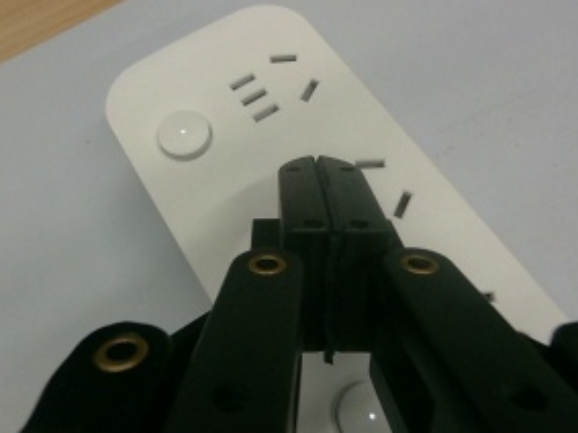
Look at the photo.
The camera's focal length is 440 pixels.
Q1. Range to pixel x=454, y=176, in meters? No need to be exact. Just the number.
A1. 0.15

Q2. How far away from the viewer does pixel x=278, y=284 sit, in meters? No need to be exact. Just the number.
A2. 0.07

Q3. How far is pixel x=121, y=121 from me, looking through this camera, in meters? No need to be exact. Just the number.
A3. 0.13

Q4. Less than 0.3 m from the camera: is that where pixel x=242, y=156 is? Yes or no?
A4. yes

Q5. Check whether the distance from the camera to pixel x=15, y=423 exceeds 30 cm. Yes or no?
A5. no

